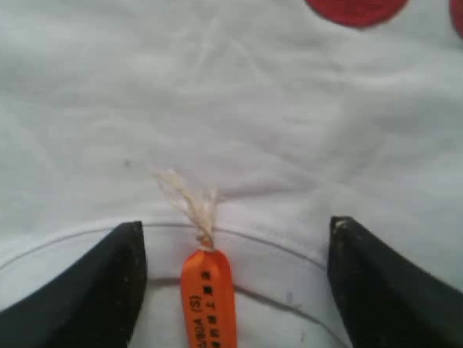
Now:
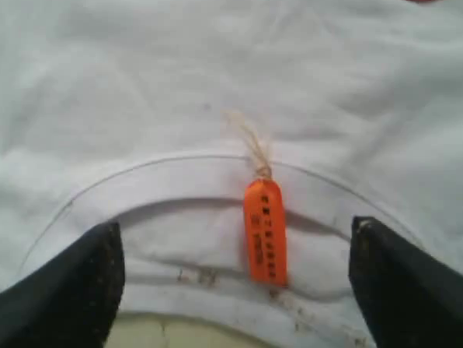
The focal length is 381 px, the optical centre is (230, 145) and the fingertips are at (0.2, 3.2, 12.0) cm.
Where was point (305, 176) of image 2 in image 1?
[251, 243]
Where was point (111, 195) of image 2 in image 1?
[18, 281]
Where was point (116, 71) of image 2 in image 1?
[18, 129]
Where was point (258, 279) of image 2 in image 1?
out of view
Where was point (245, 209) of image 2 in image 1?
[182, 289]
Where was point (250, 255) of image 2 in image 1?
[191, 347]
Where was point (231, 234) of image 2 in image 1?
[165, 322]
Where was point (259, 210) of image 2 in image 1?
[200, 290]
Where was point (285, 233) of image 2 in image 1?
[234, 316]
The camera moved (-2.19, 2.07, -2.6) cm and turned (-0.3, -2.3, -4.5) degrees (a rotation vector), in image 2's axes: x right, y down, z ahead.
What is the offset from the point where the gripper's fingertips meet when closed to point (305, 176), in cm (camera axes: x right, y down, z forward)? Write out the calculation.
In image 1: (251, 243)
Lens distortion: small
Without the rotation = (251, 243) rotated by (0.3, 2.3, 4.5) degrees = (259, 243)
Shift in y = 243 − 176 = 67 px
Pixels from centre = 243 − 145 = 98 px
Depth = (focal length × move down − pixels from centre × move ahead) ÷ shift = (381 × 2.07 − 98 × (-2.6)) ÷ 67 = (788.67 − (-254.8)) ÷ 67 = 1043.47 ÷ 67 = 15.6 cm
Right of the camera = (x − centre x) × depth ÷ focal length = (305 − 230) × 15.6 ÷ 381 = 3.1 cm
Down from the camera = (y − centre y) × depth ÷ focal length = (176 − 145) × 15.6 ÷ 381 = 1.3 cm
Offset = (right, down, depth) − fingertips = (3.1, 1.3, 15.6) − (0.2, 3.2, 12.0) = (2.9, -1.9, 3.6) cm
Between the fingers? no
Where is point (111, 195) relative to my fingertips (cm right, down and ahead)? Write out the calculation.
In image 1: (18, 281)
Lens distortion: small
Without the rotation = (18, 281) rotated by (0.3, 2.3, 4.5) degrees = (28, 260)
Shift in x = 28 − 111 = -83 px
Pixels from centre = 28 − 230 = -202 px
Depth = (focal length × move right − pixels from centre × move ahead) ÷ shift = (381 × (-2.19) − (-202) × (-2.6)) ÷ (-83) = (-834.39 − 525.2) ÷ (-83) = -1359.59 ÷ (-83) = 16.4 cm
Right of the camera = (x − centre x) × depth ÷ focal length = (111 − 230) × 16.4 ÷ 381 = -5.1 cm
Down from the camera = (y − centre y) × depth ÷ focal length = (195 − 145) × 16.4 ÷ 381 = 2.2 cm
Offset = (right, down, depth) − fingertips = (-5.1, 2.2, 16.4) − (0.2, 3.2, 12.0) = (-5.3, -1.0, 4.4) cm
Between the fingers? no
